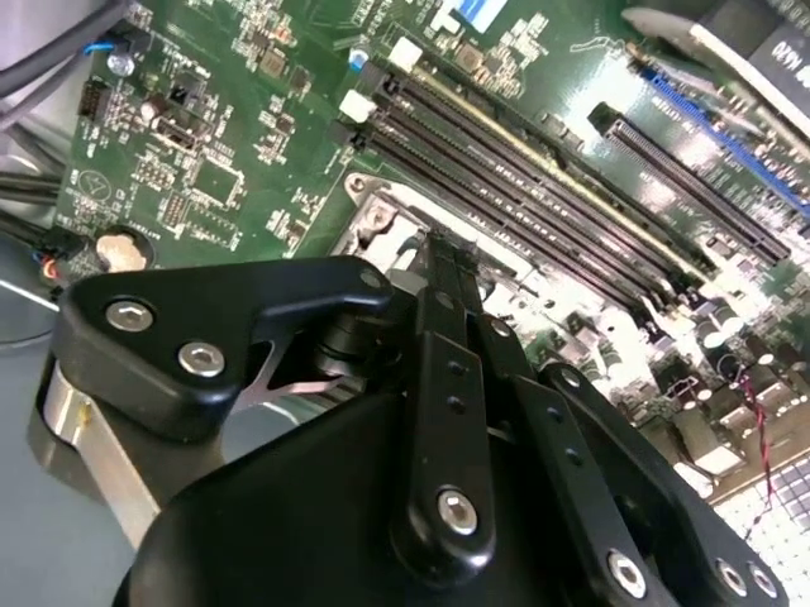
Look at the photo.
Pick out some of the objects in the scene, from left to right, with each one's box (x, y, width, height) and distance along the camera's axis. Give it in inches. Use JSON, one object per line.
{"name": "black cable", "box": [0, 0, 129, 99], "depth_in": 5.1}
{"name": "black cable", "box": [0, 53, 87, 80], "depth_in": 5.3}
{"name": "black cable", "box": [0, 187, 58, 19], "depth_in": 8.1}
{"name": "black cable", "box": [0, 171, 61, 21], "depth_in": 8.1}
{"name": "black cable", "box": [5, 124, 61, 52], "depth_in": 7.8}
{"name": "green circuit board", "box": [57, 0, 753, 348], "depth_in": 7.2}
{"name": "black expansion slot", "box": [332, 123, 307, 188], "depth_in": 6.9}
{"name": "black memory slot", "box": [385, 109, 282, 191], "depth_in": 7.6}
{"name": "black expansion slot", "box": [385, 61, 333, 213], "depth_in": 6.4}
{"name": "black memory slot", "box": [390, 107, 283, 172], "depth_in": 6.9}
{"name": "black memory slot", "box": [399, 81, 282, 197], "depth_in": 6.8}
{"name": "black memory slot", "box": [590, 104, 201, 162], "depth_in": 6.7}
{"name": "blue connector slot", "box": [639, 67, 171, 153], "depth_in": 6.1}

